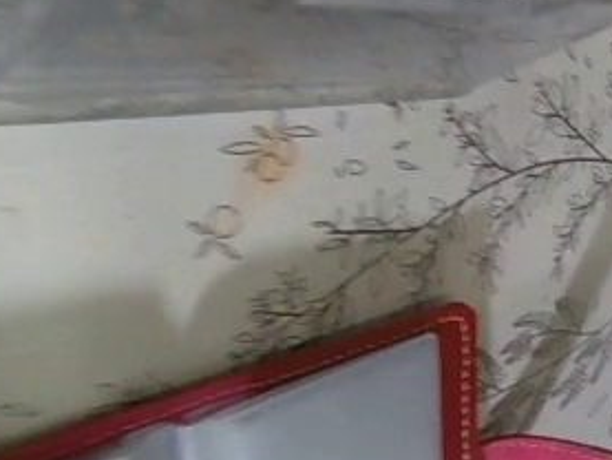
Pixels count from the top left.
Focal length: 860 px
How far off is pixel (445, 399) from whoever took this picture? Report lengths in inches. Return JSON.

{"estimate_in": 7.3}

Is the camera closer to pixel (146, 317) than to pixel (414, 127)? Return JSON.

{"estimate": true}

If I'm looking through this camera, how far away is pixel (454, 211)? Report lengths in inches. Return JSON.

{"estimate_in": 7.5}

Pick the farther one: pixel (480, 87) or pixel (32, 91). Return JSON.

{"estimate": "pixel (480, 87)"}

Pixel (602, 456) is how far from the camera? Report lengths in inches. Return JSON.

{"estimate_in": 7.8}

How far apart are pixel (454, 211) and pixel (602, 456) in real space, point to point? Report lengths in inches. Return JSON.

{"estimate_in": 2.8}

